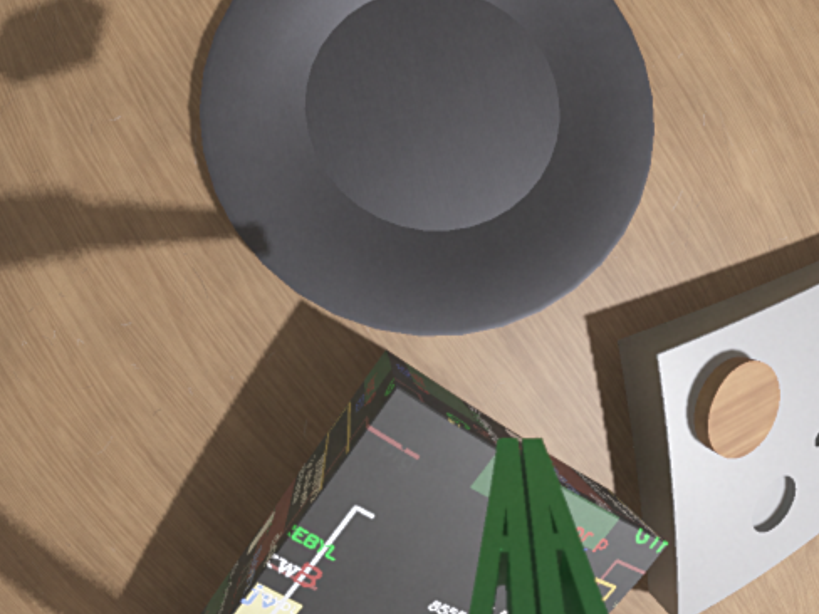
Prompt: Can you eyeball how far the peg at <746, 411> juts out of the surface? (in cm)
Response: 1.2

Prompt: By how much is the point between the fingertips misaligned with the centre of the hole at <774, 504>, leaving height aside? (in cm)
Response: 23.7

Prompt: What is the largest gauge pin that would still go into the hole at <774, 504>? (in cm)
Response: 4.0

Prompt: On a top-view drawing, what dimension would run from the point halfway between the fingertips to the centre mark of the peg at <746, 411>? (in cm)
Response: 15.9

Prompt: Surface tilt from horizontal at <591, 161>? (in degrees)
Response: 20

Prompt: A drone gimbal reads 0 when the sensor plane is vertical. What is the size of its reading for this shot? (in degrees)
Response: 81

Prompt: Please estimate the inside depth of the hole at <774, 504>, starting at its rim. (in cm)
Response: 0.8

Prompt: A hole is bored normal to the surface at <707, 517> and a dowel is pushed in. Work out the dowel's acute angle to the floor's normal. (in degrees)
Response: 0

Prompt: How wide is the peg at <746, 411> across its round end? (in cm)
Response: 5.3

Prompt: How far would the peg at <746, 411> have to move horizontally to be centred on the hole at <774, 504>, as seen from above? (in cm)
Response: 9.3

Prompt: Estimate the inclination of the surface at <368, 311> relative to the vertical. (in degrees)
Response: 71

